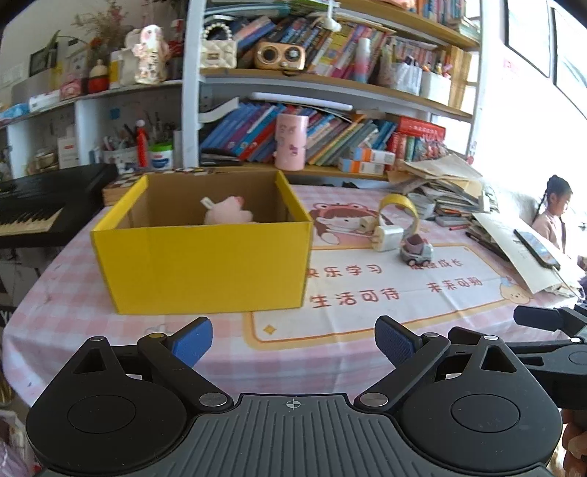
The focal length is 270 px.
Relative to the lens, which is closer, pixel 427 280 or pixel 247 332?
pixel 247 332

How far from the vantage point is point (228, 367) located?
0.854ft

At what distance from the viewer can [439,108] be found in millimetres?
721

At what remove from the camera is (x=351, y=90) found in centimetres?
70.8

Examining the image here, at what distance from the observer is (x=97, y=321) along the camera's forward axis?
26.5 centimetres

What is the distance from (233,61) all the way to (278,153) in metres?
0.299

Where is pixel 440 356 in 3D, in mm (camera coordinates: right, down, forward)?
(47, 34, 76)

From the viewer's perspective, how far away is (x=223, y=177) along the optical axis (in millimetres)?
427

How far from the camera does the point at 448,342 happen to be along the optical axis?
0.083 meters

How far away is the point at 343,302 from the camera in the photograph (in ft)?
1.159

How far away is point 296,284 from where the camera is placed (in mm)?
313

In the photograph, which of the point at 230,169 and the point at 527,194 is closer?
the point at 230,169

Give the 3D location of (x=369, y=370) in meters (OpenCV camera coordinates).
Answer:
(0.089, 0.141, 0.300)

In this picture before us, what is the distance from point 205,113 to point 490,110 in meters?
1.318

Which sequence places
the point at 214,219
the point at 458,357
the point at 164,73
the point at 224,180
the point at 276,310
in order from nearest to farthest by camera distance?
1. the point at 458,357
2. the point at 276,310
3. the point at 214,219
4. the point at 224,180
5. the point at 164,73

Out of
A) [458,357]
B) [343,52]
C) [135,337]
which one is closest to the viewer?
[458,357]

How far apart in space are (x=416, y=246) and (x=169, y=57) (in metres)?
0.802

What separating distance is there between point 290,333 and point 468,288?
0.320 m

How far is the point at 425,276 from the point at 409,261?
0.039m

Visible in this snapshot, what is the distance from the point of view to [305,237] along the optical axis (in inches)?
11.08

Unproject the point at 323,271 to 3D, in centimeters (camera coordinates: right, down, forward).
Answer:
(4.2, 2.7, 41.0)

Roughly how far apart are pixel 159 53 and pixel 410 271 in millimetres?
814

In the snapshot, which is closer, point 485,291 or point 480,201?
point 485,291
